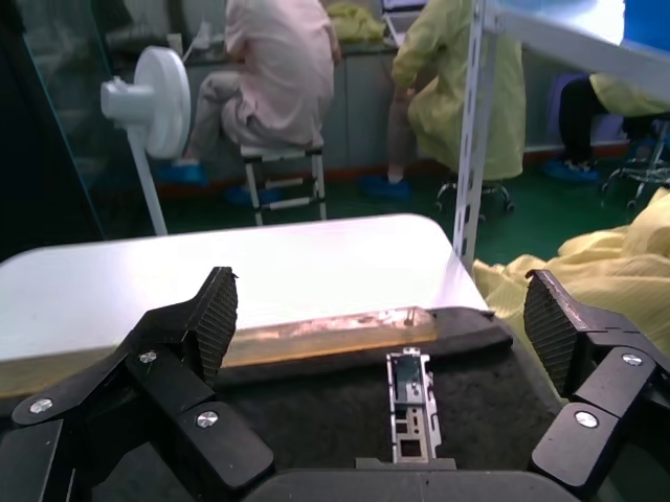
In camera coordinates, the black container at [276, 418] has a depth of 1.2 ft.
In camera coordinates, the spot at pixel [409, 311] has a depth of 1.5 ft.
In camera coordinates, the spot at pixel [408, 118] has a depth of 7.2 ft.
In camera coordinates, the spot at pixel [339, 161] has a depth of 8.6 ft.
In camera coordinates, the spot at pixel [433, 299] has a depth of 1.7 ft.
In camera coordinates, the spot at pixel [271, 206] has a depth of 7.4 ft.
